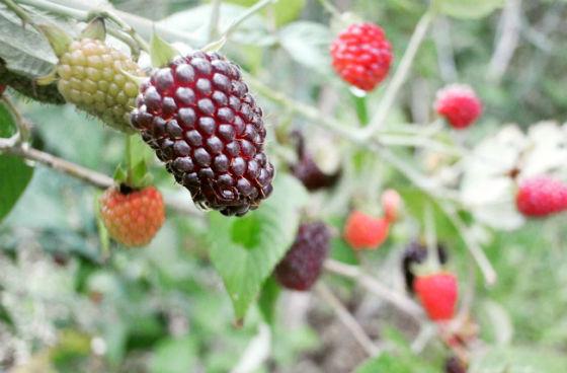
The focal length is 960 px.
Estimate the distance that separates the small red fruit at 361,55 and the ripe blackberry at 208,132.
Measured point to point, the small red fruit at 361,55 and the ripe blackberry at 208,132 are 71 mm apart.
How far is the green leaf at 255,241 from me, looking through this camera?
The green leaf at 255,241 sits 227 mm from the camera.
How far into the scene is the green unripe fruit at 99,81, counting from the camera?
Looking through the camera, the green unripe fruit at 99,81 is about 164 mm away.
